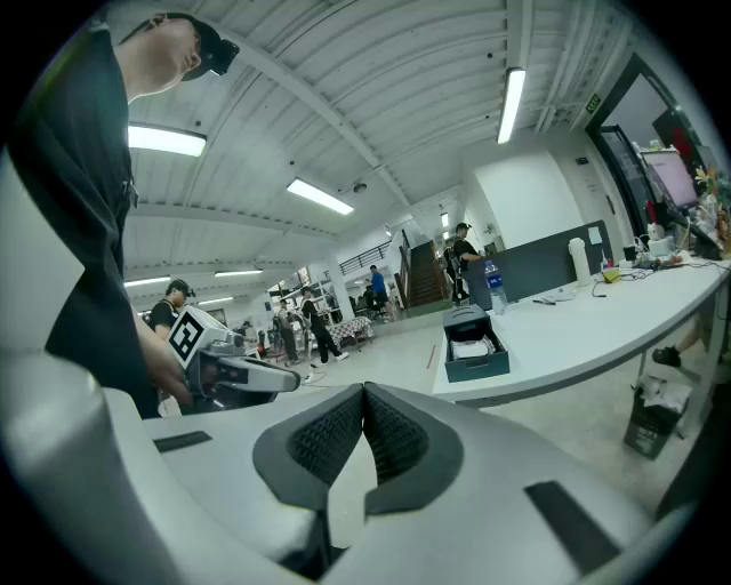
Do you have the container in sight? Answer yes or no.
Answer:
Yes
